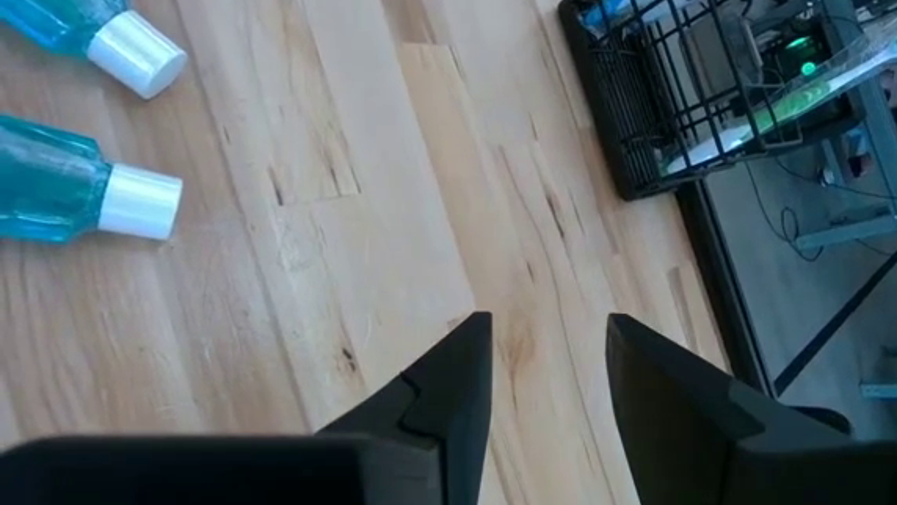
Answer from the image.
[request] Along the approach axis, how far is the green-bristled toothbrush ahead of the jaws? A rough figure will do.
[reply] 239 millimeters
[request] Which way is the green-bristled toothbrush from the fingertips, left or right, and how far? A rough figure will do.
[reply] Right: 192 millimeters
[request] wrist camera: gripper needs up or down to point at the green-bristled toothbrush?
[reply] Up
